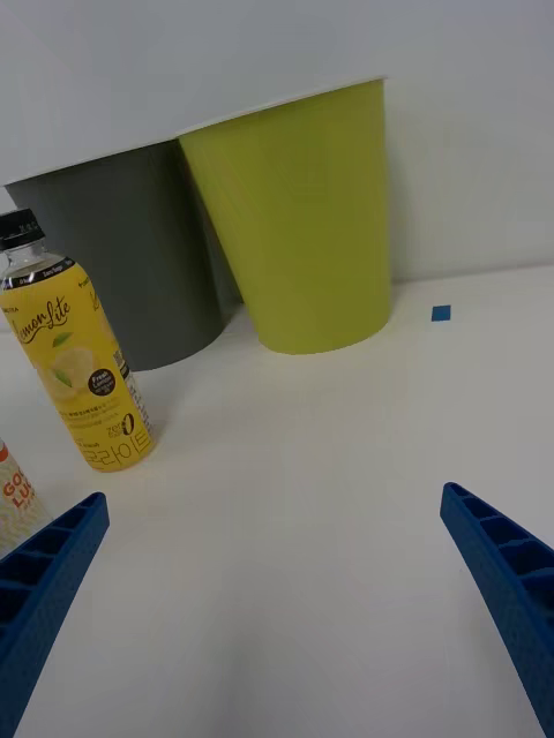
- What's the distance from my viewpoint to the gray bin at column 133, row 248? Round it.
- About 0.46 m.
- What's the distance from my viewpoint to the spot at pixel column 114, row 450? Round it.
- About 0.36 m.
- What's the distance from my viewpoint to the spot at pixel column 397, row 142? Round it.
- About 0.50 m.
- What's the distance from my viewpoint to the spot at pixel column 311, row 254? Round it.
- About 0.41 m.
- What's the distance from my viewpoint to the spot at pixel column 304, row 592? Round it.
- About 0.24 m.
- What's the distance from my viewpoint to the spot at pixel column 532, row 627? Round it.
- About 0.09 m.
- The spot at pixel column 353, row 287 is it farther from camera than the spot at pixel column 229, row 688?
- Yes.
